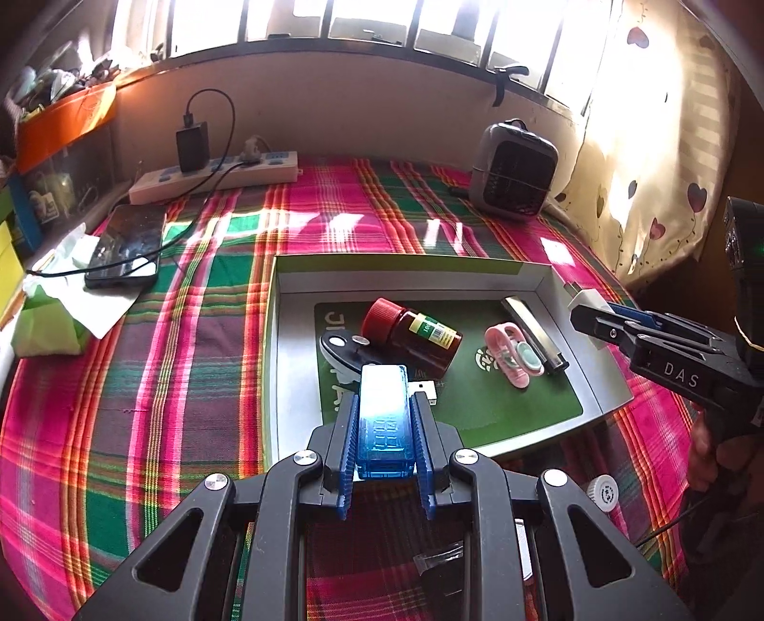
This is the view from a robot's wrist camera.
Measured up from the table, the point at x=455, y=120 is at four inches.
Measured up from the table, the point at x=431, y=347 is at one inch.
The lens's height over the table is six inches.
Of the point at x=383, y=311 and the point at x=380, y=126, the point at x=380, y=126 is higher.
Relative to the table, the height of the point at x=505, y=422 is zero inches.
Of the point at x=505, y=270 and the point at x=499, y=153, the point at x=499, y=153 is higher.
